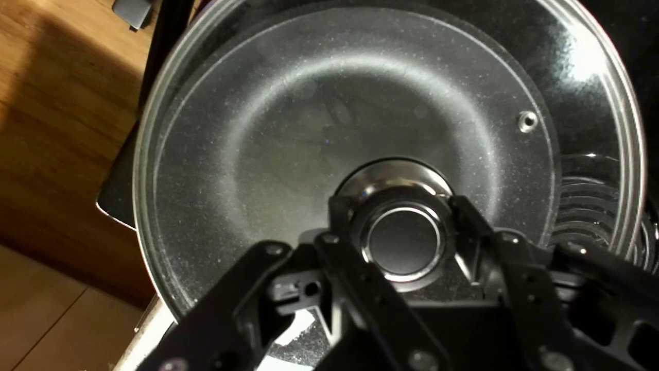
Q: How far away from the viewer does the spot at column 131, row 299 sit (inches)? Answer in JSON.
A: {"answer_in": 52.6}
Q: I'd like to know which is nearer the camera: the spot at column 274, row 88 or the spot at column 352, row 320. Answer in JSON.
A: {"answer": "spot at column 352, row 320"}
Q: How far are the spot at column 274, row 96 and the spot at column 131, row 299 from each other (inches)? Answer in JSON.
A: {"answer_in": 54.6}
Q: Estimate, in the real 3D scene, the distance from the spot at column 352, row 320 to the spot at column 274, row 88. Give it in inches. Answer in JSON.
A: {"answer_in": 6.1}
Q: which is nearer, the spot at column 274, row 96 or the spot at column 101, row 271
Answer in JSON.
A: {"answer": "spot at column 274, row 96"}
